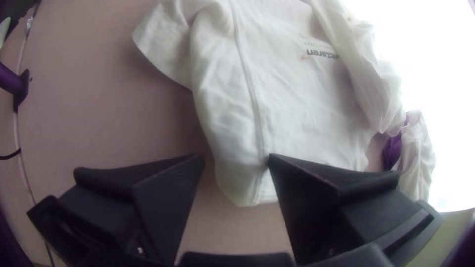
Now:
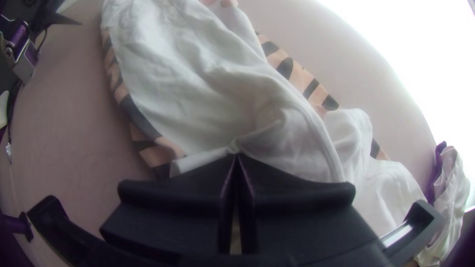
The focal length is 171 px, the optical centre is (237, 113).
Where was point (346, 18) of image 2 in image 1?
[347, 0]
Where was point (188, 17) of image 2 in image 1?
out of view
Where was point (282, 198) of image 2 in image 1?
on the gripper
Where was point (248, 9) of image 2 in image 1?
out of view
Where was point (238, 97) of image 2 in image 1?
out of view
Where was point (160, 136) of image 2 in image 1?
out of view
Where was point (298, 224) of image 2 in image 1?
on the gripper
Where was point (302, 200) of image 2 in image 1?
on the gripper
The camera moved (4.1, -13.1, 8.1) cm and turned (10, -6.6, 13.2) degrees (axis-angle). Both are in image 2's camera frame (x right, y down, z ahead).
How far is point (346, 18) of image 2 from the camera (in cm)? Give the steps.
Match in image 1: (347, 0)
Lens distortion: too large to triangulate
Depth by eye ~ 28.4 cm
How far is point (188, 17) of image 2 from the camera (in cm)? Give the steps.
Match in image 1: out of view, so can't triangulate
Depth by eye ~ 14.9 cm
